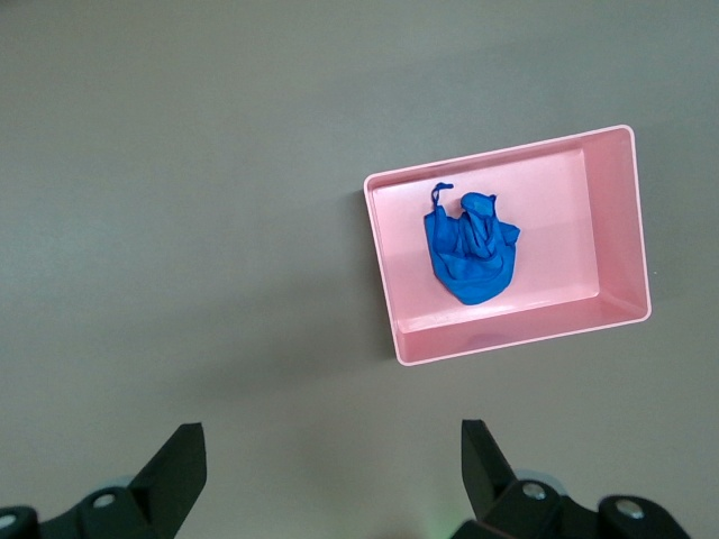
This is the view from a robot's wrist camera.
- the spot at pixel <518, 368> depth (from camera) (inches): 25.5
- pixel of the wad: <472, 253>
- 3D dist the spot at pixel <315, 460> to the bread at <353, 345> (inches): bread not visible
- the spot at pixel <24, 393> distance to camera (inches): 26.1
